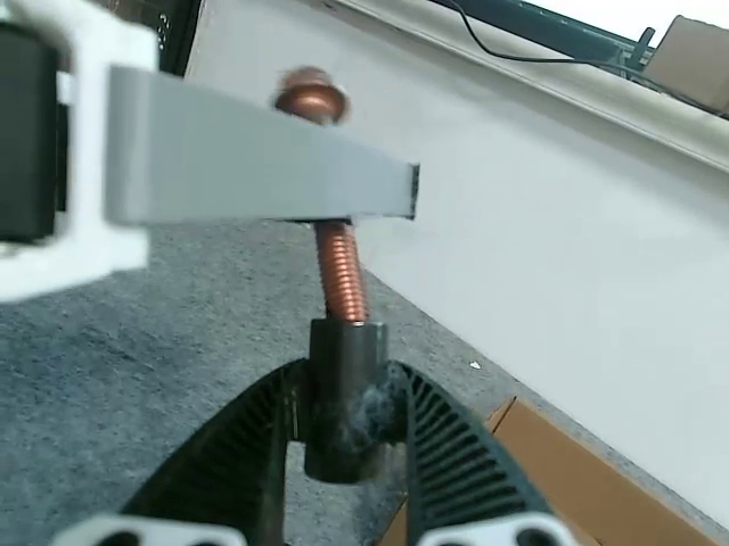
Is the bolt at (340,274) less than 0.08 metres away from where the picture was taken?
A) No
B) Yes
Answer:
A
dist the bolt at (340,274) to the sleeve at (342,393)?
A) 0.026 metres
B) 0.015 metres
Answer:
A
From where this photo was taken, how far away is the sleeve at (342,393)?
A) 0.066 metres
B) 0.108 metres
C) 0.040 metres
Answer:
B
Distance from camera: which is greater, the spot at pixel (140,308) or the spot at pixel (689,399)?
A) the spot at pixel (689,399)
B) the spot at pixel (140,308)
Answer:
A
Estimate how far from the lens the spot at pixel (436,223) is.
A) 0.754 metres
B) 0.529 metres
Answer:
B
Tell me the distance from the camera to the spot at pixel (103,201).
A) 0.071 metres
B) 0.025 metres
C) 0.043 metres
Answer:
A
